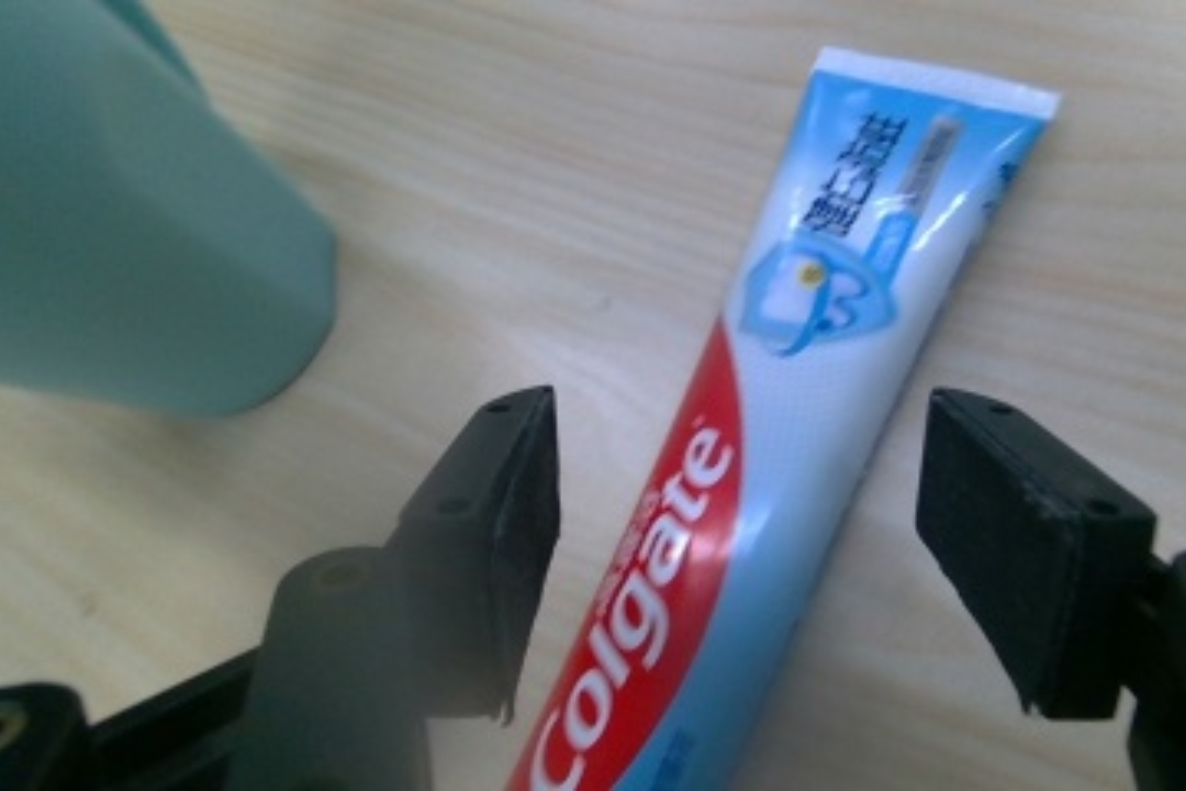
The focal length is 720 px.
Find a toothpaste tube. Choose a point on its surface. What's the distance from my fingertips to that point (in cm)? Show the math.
Where the fingertips would meet: pixel (734, 436), depth ≈ 11.2 cm
Toothpaste tube: pixel (914, 136), depth ≈ 16.5 cm
Forward = object depth - fingertip depth = 16.5 - 11.2 = 5.3 cm
Right of the fingertips ≈ 4.6 cm
Down from the fingertips ≈ -6.6 cm
Total distance = sqrt(forward^2 + right^2 + down^2) = sqrt(5.3^2 + 4.6^2 + (-6.6)^2) = 9.6 cm
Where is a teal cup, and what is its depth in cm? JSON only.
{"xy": [156, 248], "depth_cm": 14.5}
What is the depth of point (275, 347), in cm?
18.4
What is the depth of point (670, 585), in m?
0.127
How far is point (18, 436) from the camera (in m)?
0.213
